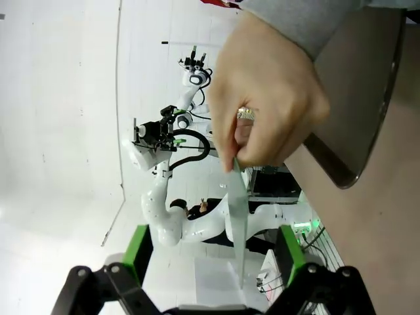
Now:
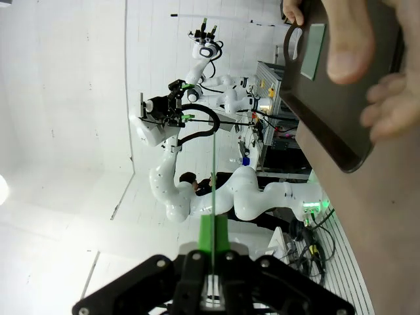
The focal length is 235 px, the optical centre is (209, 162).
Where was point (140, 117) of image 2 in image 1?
[133, 142]
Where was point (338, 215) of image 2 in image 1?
[329, 233]
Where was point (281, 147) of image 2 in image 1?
[271, 172]
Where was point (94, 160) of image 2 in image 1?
[85, 186]
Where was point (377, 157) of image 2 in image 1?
[362, 172]
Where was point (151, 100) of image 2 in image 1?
[143, 125]
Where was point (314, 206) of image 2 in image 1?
[305, 226]
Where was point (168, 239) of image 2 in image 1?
[160, 266]
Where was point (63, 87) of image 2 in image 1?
[55, 112]
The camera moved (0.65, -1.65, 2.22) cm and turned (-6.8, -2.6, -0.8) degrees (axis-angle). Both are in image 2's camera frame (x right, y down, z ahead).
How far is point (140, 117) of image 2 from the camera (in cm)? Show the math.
Same point in image 1: (133, 142)
Lens distortion: small
Corrected for the turn = (133, 142) rotated by (6.8, 2.6, 0.8) degrees = (144, 113)
Parallax in x = 144 − 140 = 4 px, too small to triangulate
Depth ≈ 70.9 cm
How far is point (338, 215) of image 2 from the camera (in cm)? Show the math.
Same point in image 1: (329, 233)
Lens distortion: too large to triangulate
Depth ≈ 60.0 cm
